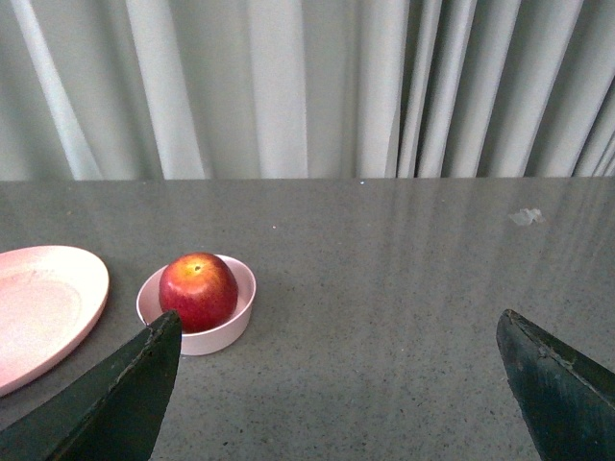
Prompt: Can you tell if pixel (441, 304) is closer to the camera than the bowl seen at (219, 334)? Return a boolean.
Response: False

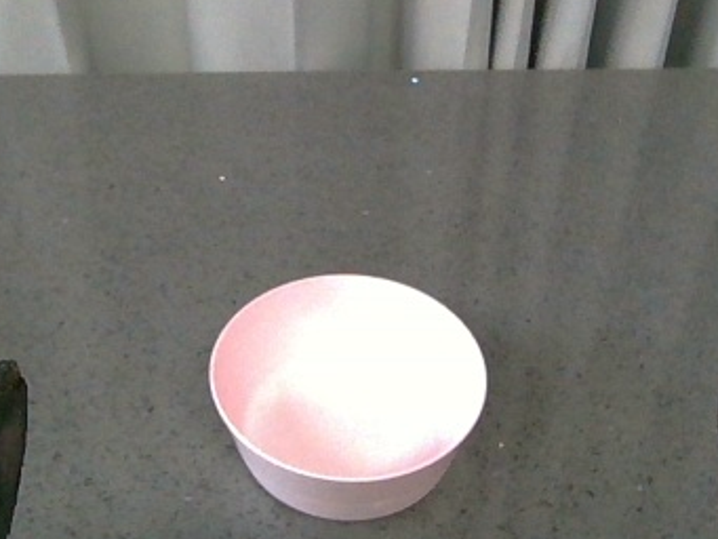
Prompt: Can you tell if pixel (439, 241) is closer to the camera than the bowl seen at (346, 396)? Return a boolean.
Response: False

